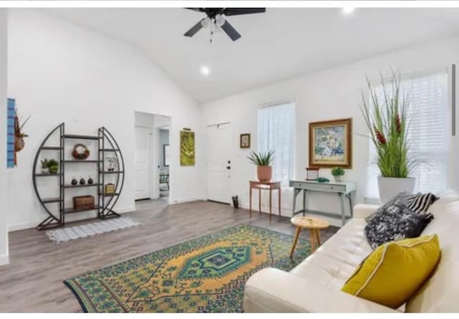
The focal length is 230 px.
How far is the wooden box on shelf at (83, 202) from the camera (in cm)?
412.5
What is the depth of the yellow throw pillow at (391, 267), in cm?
92.1
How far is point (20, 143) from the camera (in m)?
3.354
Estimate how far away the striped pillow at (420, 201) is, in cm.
186.7
